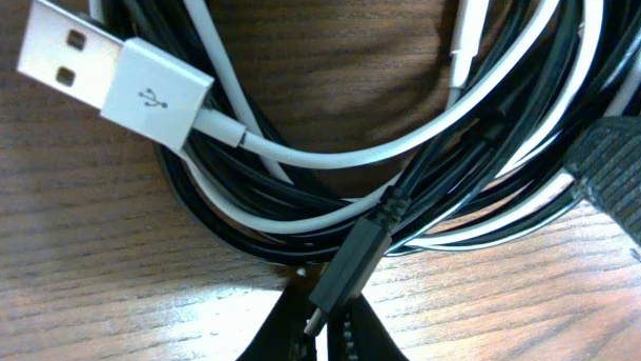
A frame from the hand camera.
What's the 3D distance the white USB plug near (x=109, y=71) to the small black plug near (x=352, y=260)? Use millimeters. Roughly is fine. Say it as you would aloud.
Fifty-nine millimetres.
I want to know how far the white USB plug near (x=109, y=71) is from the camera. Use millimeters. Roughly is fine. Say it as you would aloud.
Fifty-eight millimetres.
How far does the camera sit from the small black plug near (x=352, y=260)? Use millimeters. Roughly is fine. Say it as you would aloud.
Seventy-six millimetres.
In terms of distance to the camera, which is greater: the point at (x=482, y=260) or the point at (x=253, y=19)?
The point at (x=482, y=260).
